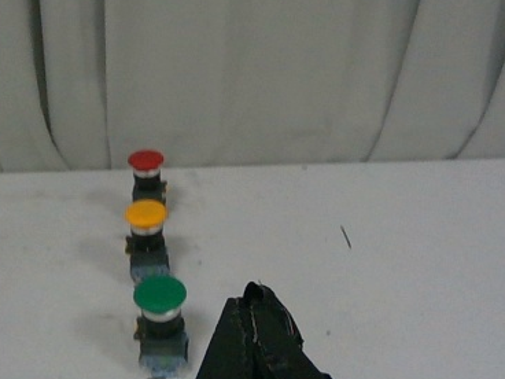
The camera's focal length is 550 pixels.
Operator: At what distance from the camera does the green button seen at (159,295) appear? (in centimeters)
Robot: 38.5 cm
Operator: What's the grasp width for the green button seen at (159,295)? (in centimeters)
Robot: 3.7 cm
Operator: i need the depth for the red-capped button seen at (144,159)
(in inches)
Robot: 22.5 in
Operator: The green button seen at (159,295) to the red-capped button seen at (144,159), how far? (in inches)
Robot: 8.5 in
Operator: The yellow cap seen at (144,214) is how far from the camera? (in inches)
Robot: 18.8 in
